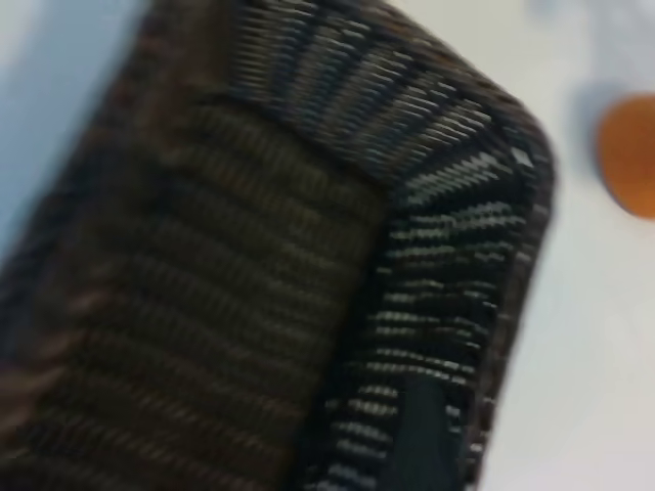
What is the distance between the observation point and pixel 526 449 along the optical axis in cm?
30.8

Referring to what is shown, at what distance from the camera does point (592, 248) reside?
35.2 centimetres

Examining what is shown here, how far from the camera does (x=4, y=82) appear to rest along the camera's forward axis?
20.9cm

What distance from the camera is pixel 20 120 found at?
211 mm

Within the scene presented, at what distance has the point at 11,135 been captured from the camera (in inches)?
8.24

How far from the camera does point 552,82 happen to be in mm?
348

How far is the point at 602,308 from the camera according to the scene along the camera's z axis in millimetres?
349

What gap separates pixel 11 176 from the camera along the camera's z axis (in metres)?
0.21

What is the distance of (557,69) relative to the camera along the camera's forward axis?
0.35m
